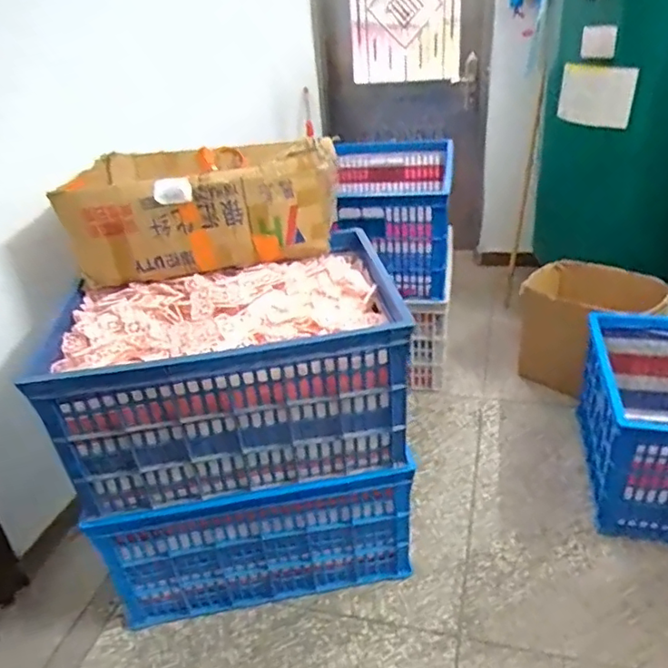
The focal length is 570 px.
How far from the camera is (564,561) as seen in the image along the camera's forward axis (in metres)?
1.561

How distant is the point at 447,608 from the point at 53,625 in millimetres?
1035

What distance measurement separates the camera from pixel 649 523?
1.544 m

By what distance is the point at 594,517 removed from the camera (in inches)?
65.51

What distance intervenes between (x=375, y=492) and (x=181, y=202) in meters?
0.845

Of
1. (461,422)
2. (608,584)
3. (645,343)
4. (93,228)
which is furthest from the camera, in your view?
(461,422)

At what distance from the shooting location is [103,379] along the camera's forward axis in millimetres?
1106

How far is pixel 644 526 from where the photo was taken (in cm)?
155.3

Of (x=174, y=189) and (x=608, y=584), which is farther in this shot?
(x=608, y=584)

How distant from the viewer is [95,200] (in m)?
1.370

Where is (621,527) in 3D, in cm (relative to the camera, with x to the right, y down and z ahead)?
(80.4, 54.2, 158.4)

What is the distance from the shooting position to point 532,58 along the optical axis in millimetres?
2420

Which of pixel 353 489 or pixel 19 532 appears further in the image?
pixel 19 532

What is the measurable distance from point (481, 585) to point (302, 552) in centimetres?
48.6

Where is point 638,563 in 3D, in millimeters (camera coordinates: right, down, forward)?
(820, 617, 1524)

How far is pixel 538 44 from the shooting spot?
230.2 cm

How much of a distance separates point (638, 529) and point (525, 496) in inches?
12.31

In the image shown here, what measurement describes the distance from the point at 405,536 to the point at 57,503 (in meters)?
0.982

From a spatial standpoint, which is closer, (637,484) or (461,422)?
(637,484)

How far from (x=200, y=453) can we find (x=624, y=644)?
3.604 ft

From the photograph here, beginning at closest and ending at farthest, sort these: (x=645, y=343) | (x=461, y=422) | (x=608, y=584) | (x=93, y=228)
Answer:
(x=93, y=228) → (x=608, y=584) → (x=645, y=343) → (x=461, y=422)

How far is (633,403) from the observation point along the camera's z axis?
6.389 ft

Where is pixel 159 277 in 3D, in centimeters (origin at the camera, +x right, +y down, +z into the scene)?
(-44.9, -14.6, 145.5)
